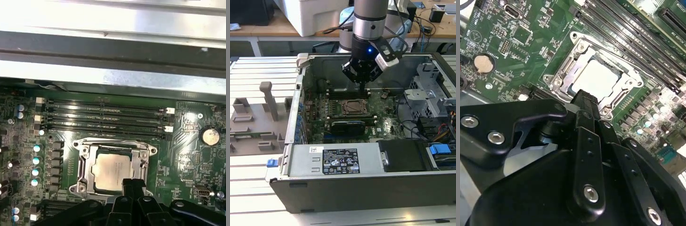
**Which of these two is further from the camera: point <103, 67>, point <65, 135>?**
Point <65, 135>.

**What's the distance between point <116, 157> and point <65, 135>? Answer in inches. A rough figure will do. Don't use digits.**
Three inches.

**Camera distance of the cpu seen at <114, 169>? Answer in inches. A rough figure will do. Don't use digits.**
Nine inches.

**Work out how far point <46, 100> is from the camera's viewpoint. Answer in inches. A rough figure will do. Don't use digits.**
Nine inches.

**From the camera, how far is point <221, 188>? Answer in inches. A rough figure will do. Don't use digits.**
Nine inches.

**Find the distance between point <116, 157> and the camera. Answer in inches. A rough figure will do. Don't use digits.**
Nine inches.

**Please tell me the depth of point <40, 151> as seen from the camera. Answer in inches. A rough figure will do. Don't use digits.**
Nine inches.

